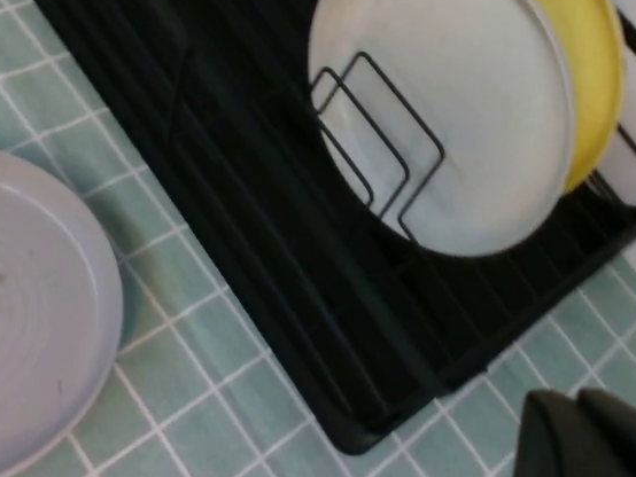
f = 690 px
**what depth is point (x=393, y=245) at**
~49.0 cm

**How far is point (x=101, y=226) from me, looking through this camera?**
~43.1 cm

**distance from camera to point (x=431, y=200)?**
~45.2 cm

